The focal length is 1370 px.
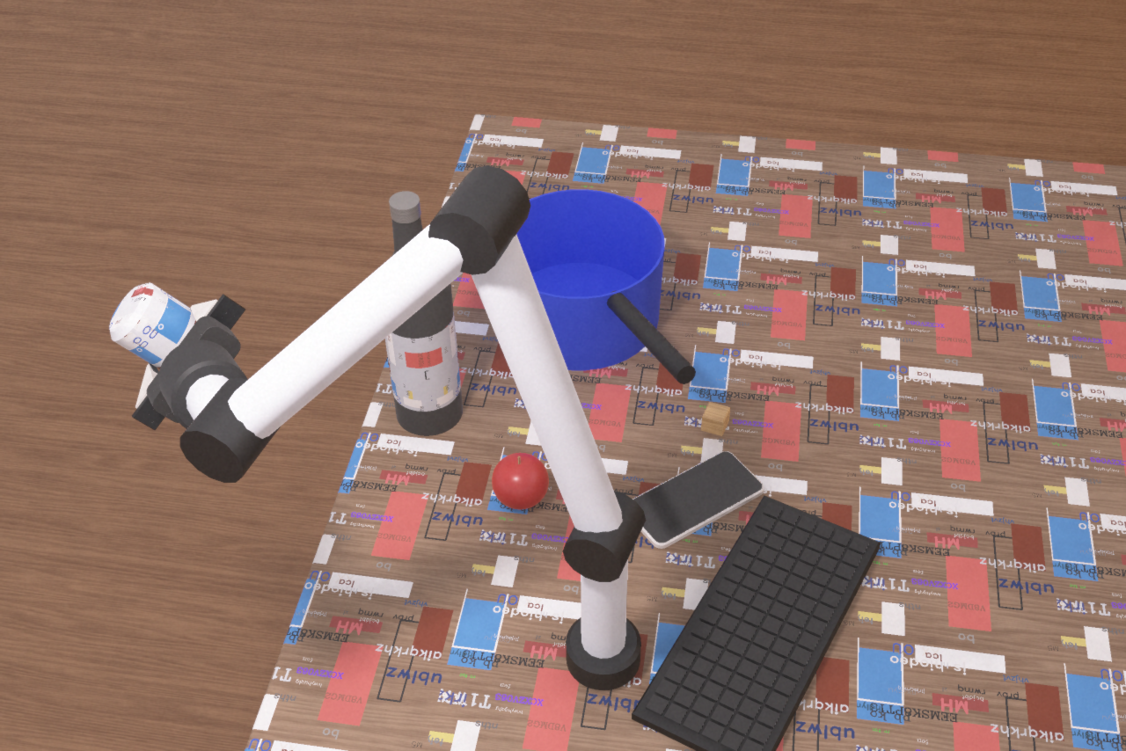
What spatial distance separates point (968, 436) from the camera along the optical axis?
4.995 feet

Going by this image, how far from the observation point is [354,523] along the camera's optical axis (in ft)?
4.75

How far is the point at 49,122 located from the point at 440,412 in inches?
88.35

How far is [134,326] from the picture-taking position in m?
1.19

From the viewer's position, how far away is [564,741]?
4.137 ft

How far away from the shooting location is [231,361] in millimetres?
1108

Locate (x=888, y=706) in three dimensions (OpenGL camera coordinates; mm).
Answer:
(304, -310, -1282)

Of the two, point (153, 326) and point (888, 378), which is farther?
point (888, 378)

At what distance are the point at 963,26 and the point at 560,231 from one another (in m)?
2.29

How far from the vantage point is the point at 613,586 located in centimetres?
120.7

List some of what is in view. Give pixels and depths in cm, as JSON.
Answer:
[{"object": "pot", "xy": [598, 262], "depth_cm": 173.3}, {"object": "block", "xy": [715, 419], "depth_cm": 151.3}]

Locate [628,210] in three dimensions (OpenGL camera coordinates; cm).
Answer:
(7.9, 19.9, -165.5)

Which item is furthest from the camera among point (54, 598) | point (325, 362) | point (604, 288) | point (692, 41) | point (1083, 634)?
point (692, 41)

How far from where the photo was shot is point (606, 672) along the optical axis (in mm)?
1275

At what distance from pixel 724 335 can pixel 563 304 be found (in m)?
0.23

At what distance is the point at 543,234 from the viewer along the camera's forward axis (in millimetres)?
1693

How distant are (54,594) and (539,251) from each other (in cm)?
117.6

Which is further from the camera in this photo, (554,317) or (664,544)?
(554,317)
